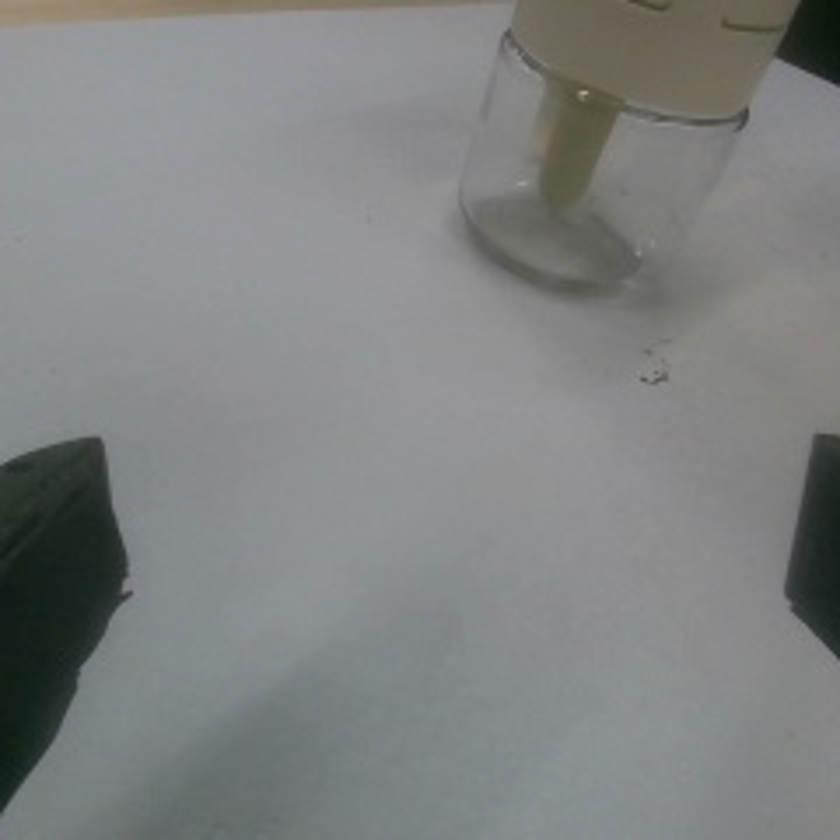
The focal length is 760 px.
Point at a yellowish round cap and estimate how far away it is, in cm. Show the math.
Location: (673, 54)
Edges: (533, 59), (771, 59)
Apparent size = 771 − 533 = 238 px
True size ≈ 6.8 cm
Depth = focal length × true size / apparent size = 760 × 6.8 / 238 = 21.7 cm
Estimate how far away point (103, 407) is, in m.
0.191
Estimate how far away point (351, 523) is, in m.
0.182
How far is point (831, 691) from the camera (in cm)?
17.5
